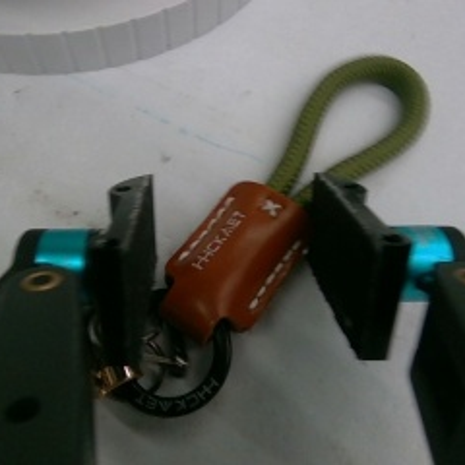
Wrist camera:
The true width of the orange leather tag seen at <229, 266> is 2.3cm.
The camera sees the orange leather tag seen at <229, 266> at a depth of 9.5cm.
